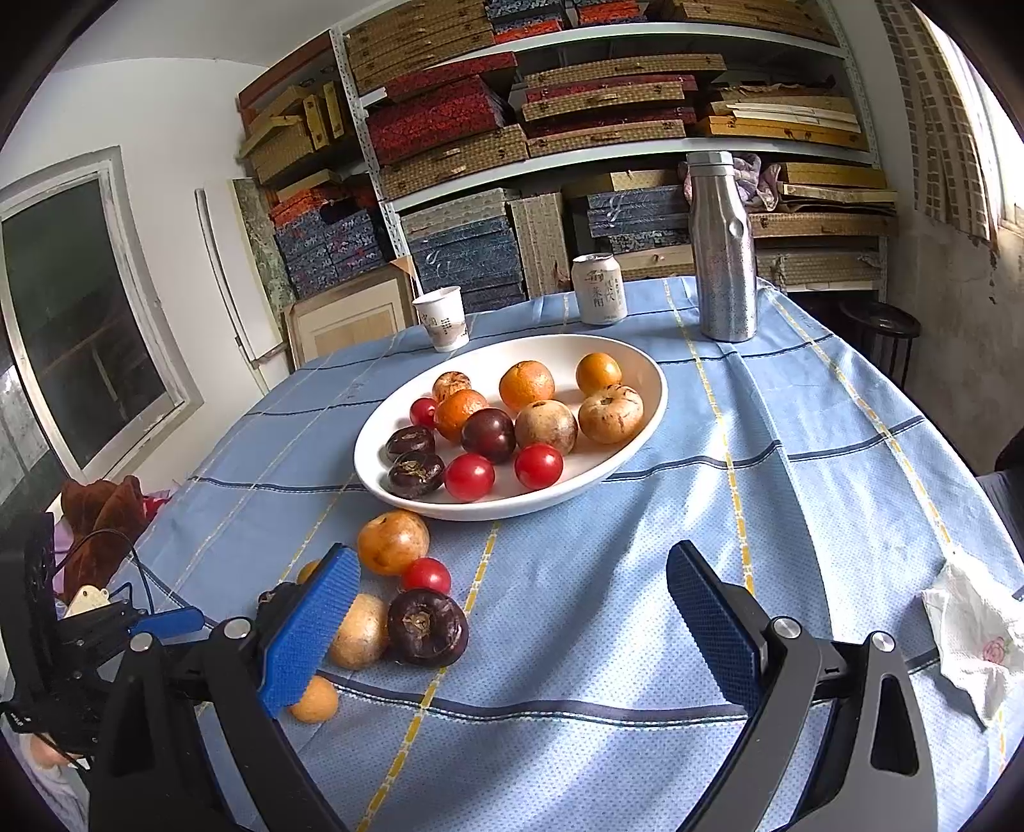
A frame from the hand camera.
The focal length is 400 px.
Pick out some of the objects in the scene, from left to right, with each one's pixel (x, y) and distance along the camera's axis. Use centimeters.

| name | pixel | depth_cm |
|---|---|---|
| brown onion | [361, 639] | 17.2 |
| red cherry tomato | [422, 410] | 34.8 |
| red cherry tomato | [425, 572] | 20.5 |
| white paper cup | [441, 311] | 53.2 |
| red patterned box | [466, 107] | 91.4 |
| red cherry tomato | [470, 477] | 24.9 |
| blue patterned box | [479, 228] | 126.8 |
| blue patterned box | [489, 299] | 141.7 |
| red cherry tomato | [537, 466] | 24.3 |
| red patterned box | [584, 120] | 98.6 |
| white oval plate | [590, 463] | 26.8 |
| white beverage can | [598, 284] | 46.6 |
| blue patterned box | [620, 244] | 118.5 |
| silver metal bottle | [722, 240] | 33.1 |

